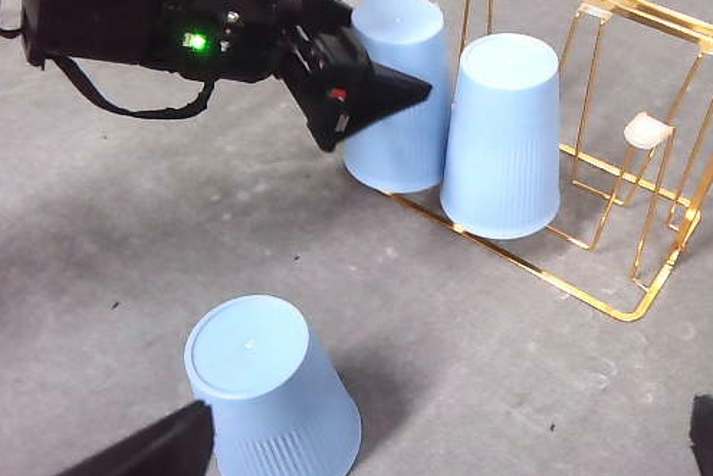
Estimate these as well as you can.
How much farther forward along the gripper's axis is the desk cup than the fingertips, in centimeters? Tell me briefly. I'd say 14.5 centimetres.
For alignment with the desk cup, is a rightward move of the end effector required? No
